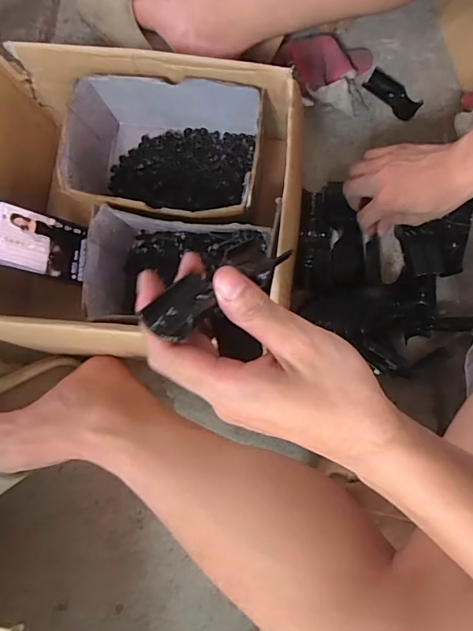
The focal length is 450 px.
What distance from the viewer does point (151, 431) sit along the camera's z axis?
0.441 metres

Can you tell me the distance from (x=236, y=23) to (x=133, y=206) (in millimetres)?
237

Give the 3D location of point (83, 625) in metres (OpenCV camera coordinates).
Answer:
(-0.163, 0.338, 0.531)

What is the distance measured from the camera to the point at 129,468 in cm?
43.4

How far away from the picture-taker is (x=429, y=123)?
1.862 feet

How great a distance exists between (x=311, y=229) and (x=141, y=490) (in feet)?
1.169

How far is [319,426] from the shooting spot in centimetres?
23.1

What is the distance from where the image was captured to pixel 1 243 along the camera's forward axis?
488 millimetres

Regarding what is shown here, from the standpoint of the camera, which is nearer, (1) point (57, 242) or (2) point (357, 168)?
(2) point (357, 168)

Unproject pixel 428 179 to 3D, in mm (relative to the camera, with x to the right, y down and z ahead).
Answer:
(193, -138, 424)

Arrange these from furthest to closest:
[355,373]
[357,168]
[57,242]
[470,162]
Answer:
[57,242] → [357,168] → [470,162] → [355,373]

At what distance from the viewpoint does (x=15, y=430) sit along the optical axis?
1.456ft

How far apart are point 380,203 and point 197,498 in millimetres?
332

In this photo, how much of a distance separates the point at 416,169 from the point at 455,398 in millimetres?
287

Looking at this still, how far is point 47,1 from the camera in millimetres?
656

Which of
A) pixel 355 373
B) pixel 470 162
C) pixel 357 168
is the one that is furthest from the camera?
pixel 357 168

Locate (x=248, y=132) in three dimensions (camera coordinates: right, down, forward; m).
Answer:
(0.017, -0.238, 0.569)

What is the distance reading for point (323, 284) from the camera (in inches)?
21.88

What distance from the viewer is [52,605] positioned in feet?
1.762

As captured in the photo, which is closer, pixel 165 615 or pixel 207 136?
pixel 165 615

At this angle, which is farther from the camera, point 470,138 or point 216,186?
point 216,186

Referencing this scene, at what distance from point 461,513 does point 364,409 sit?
0.249ft

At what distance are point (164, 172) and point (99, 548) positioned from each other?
44.9cm
